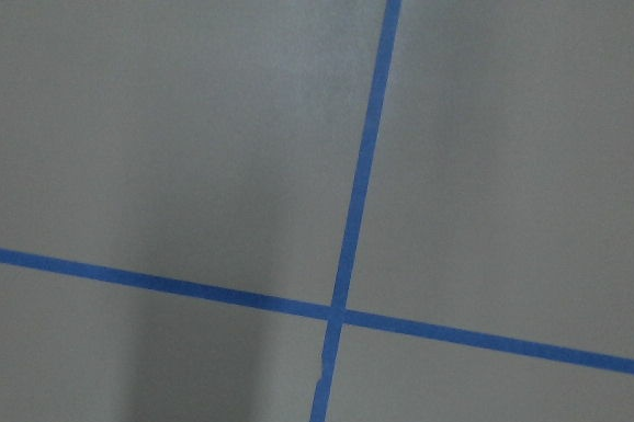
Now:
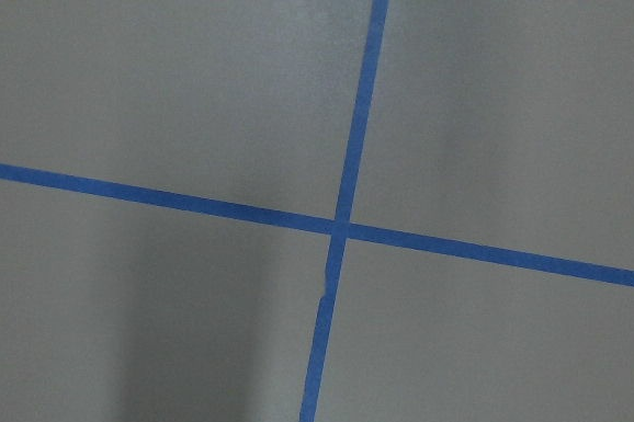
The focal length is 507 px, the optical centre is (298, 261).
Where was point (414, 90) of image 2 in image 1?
[408, 181]
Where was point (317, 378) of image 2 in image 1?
out of view
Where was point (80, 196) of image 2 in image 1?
[86, 281]
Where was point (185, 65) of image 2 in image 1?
[189, 155]
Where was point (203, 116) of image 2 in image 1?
[205, 205]
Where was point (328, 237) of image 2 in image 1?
[325, 322]
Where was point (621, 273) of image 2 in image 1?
[607, 359]
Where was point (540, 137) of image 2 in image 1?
[529, 227]
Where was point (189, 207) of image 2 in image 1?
[191, 292]
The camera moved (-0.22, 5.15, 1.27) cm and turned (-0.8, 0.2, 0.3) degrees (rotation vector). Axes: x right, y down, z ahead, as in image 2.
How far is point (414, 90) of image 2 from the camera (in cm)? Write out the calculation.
Match in image 1: (408, 181)
Lens distortion: small
Corrected for the turn = (408, 181) rotated by (0.8, -0.2, -0.3) degrees = (406, 173)
Disparity in y = 173 - 90 = 83 px
Pixels from centre = 173 - 261 = -88 px
Depth = (focal length * move down - pixels from centre * move ahead) / disparity = (507 * 5.15 - (-88) * 1.27) / 83 = (2611.05 - (-111.76)) / 83 = 2722.81 / 83 = 32.8 cm
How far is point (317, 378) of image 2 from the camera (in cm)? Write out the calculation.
Match in image 1: out of view, so can't triangulate
Estimated depth ≈ 32.5 cm
